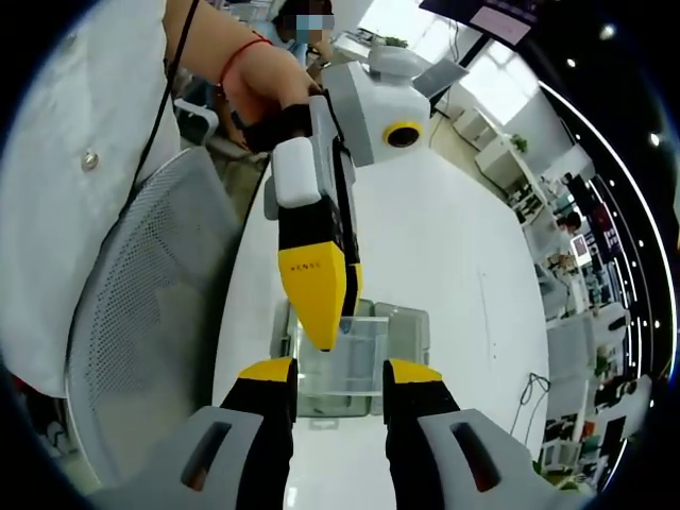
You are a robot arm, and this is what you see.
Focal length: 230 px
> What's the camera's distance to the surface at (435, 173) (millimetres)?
The depth is 648 mm.
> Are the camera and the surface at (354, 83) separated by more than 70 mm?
Yes.
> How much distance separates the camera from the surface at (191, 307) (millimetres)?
Around 229 mm.
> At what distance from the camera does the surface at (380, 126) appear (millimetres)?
Its depth is about 124 mm.
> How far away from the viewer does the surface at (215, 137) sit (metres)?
It's roughly 0.742 m from the lens.
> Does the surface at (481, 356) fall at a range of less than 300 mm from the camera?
No.
